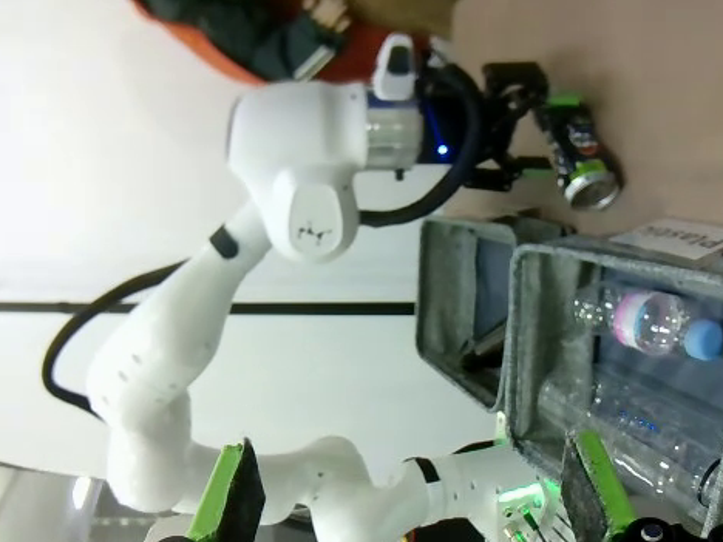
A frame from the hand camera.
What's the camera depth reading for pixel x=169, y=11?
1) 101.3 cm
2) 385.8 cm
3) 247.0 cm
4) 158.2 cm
1
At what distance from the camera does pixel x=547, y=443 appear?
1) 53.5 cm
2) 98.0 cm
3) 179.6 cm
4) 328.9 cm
1
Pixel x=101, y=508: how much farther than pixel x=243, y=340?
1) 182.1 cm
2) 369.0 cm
1
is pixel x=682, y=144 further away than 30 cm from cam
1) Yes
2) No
1
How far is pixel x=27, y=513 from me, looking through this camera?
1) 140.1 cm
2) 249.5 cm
2
